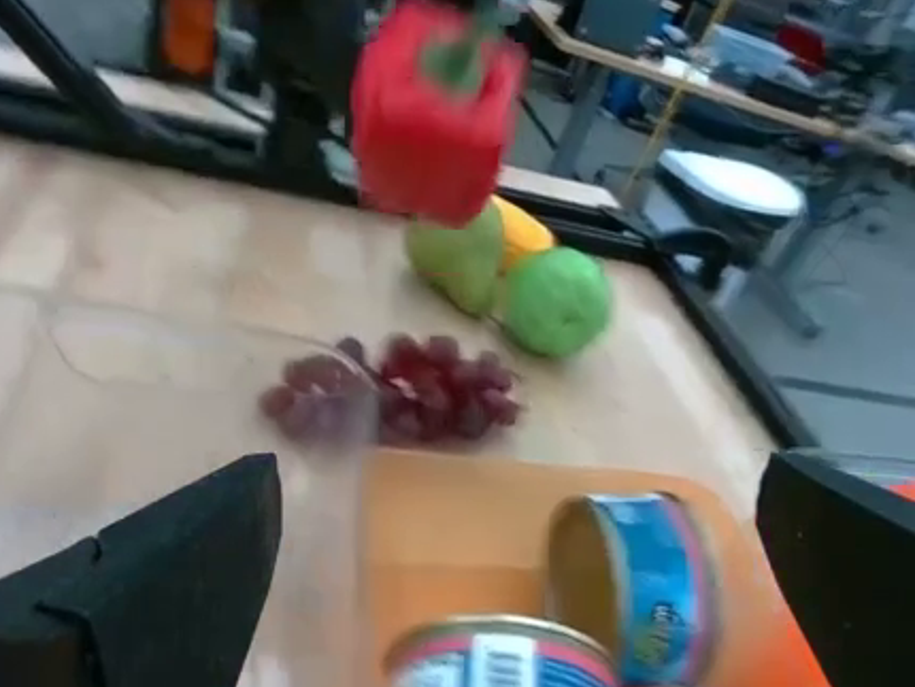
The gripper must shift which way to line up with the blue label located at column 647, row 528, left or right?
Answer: Right!
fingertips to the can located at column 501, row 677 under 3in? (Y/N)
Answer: N
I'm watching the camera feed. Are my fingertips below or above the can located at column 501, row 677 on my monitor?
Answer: Above.
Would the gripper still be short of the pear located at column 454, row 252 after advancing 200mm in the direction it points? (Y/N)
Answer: Y
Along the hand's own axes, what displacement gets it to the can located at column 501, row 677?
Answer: Right by 0.4cm; down by 10.7cm; forward by 6.4cm.
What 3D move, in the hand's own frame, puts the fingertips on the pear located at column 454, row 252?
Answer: Left by 1.0cm; down by 4.6cm; forward by 39.8cm.
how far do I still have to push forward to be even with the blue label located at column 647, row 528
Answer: 14.2cm.
